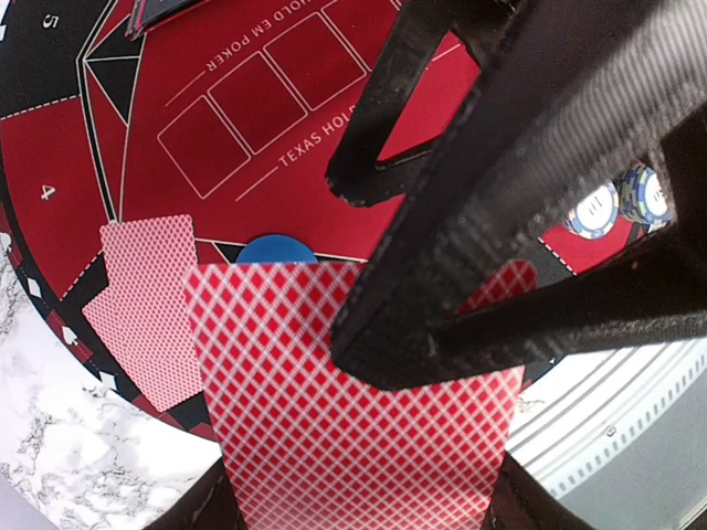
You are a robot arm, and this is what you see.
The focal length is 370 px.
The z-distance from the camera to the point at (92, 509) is 0.252 meters.
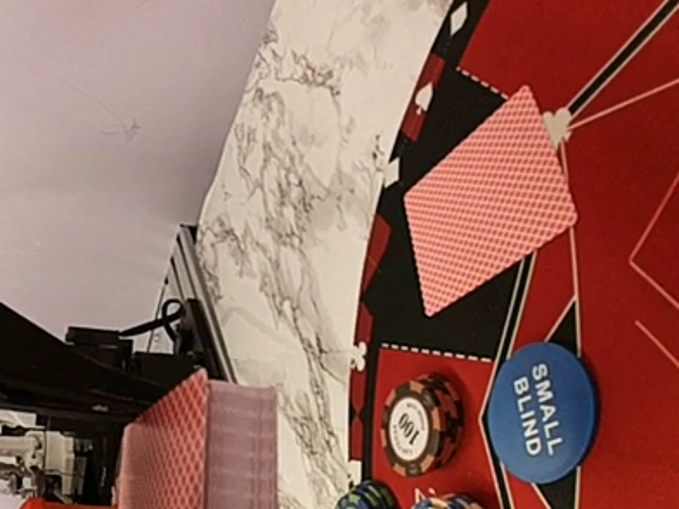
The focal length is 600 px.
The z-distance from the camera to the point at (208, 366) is 0.492 meters.
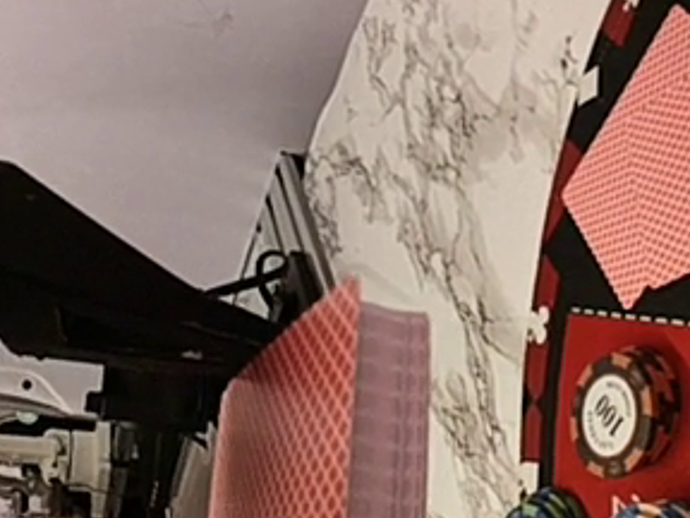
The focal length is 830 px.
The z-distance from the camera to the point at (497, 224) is 0.361 meters.
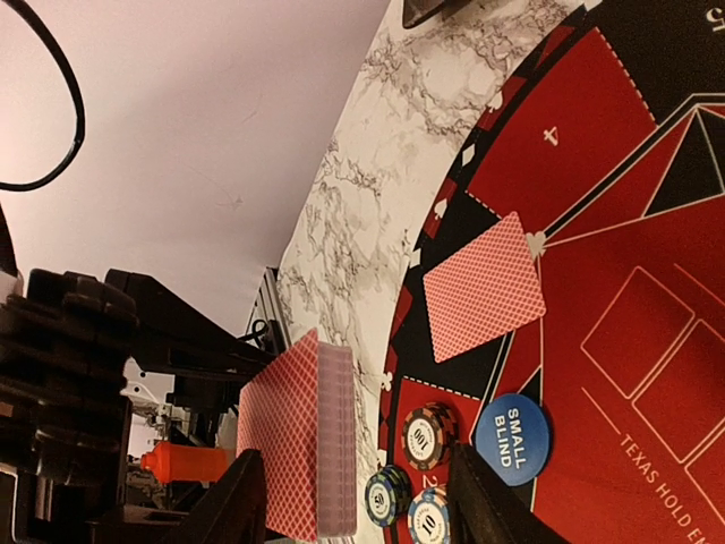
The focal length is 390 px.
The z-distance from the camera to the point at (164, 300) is 0.136 meters.
